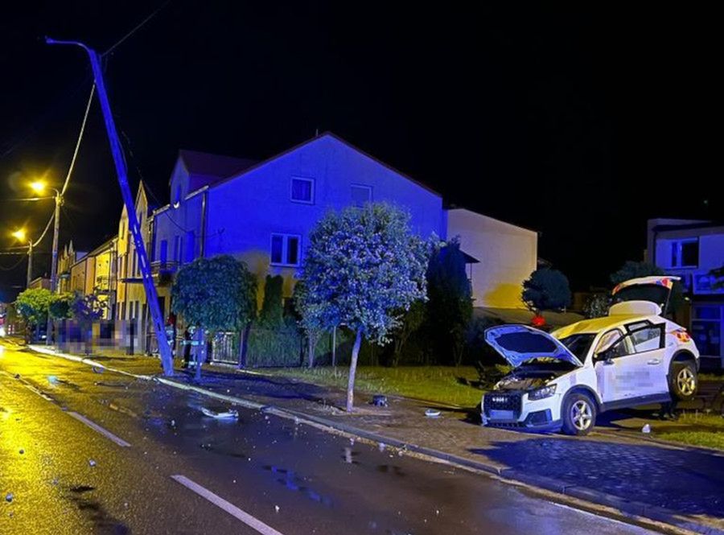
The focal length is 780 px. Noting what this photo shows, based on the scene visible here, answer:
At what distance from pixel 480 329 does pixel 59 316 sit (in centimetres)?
2439

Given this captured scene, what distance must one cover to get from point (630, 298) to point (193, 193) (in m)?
19.0

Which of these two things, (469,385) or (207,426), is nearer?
(207,426)

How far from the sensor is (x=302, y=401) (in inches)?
688

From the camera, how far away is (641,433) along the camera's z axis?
43.4 ft

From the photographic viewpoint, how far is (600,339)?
44.1ft

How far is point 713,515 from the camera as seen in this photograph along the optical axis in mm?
7676

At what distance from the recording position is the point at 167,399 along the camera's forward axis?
17859 millimetres

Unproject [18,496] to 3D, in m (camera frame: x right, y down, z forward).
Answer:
(-3.42, 2.28, 7.75)

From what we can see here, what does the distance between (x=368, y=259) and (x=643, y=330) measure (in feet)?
17.2

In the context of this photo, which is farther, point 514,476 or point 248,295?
point 248,295

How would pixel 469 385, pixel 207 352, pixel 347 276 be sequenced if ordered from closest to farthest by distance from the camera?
pixel 347 276 < pixel 469 385 < pixel 207 352

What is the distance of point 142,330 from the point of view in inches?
1483

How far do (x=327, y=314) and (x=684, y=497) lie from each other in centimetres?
848

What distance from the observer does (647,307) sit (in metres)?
14.9

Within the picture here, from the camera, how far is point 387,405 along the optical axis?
16875 mm

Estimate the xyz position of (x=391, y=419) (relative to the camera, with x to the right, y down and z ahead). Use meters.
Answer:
(0.55, 2.86, 14.60)

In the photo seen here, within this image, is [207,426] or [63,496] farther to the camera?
[207,426]

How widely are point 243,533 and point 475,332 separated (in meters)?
26.0

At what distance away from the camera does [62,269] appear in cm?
7838

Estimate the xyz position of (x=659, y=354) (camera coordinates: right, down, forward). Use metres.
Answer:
(5.37, 1.57, 14.04)

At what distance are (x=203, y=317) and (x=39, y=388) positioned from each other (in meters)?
5.59

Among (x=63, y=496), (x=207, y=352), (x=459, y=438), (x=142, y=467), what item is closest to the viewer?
(x=63, y=496)
